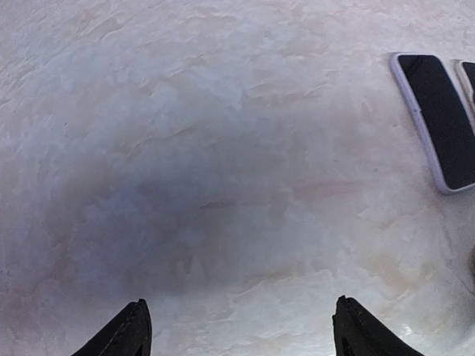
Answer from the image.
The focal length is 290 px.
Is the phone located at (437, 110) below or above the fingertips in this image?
The phone located at (437, 110) appears above the fingertips in the image.
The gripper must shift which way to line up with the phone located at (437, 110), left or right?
Easy: right.
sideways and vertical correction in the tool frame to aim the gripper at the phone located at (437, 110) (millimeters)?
You'd move 196mm right and 44mm up.
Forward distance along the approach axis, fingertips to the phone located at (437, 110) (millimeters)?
171mm.
